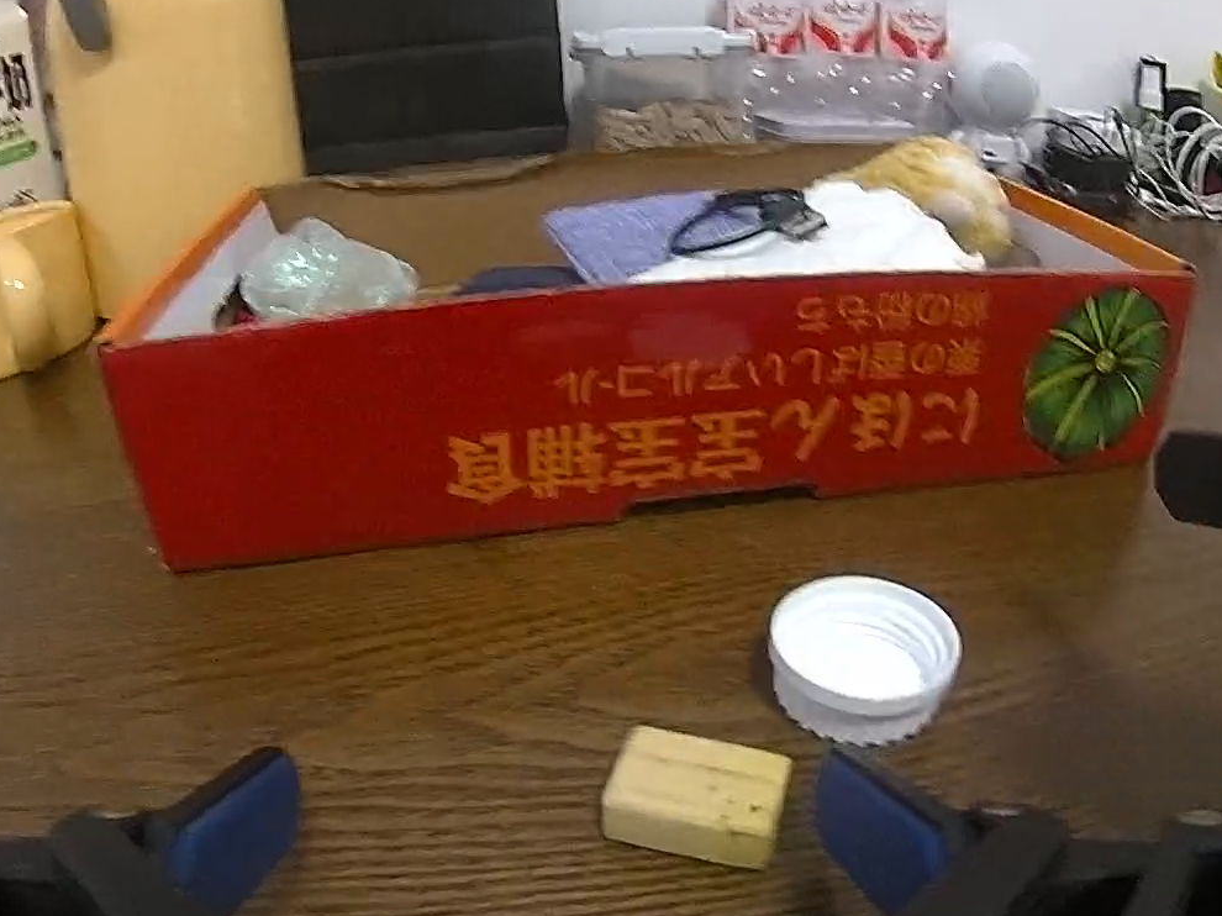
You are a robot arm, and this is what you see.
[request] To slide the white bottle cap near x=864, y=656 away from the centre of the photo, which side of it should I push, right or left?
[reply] left
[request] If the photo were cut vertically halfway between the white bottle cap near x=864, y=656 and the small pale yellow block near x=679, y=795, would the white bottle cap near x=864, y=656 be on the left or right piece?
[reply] right
